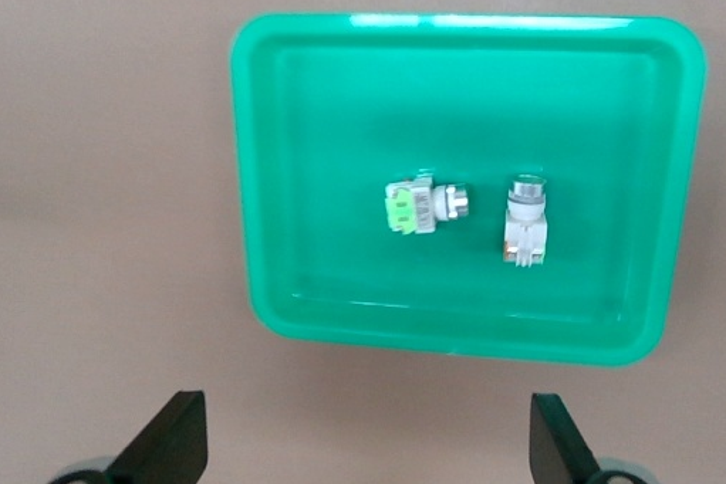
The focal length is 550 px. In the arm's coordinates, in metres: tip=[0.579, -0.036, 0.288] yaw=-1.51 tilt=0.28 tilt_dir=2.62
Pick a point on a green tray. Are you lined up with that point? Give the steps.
Green tray: at (354, 102)
Where the gripper would land: (447, 159)
Offset right in the picture ≈ -0.074 m
Offset up in the picture ≈ 0.046 m
Picture right, in the arm's axes = (cos(yaw), sin(yaw)) = (cos(-1.51), sin(-1.51)) = (0.061, -0.998)
Picture up, in the arm's axes = (-sin(yaw), cos(yaw)) = (0.998, 0.061)
Move = offset right * picture right + offset up * picture up = -0.074 * (0.061, -0.998) + 0.046 * (0.998, 0.061) = (0.041, 0.077) m
Goal = tip + move = (0.579, -0.036) + (0.041, 0.077) = (0.620, 0.041) m
Distance to move = sqrt(0.041^2 + 0.077^2) = 0.087 m
Lined up (within 0.02 m)? 0.087 >= 0.02, so no
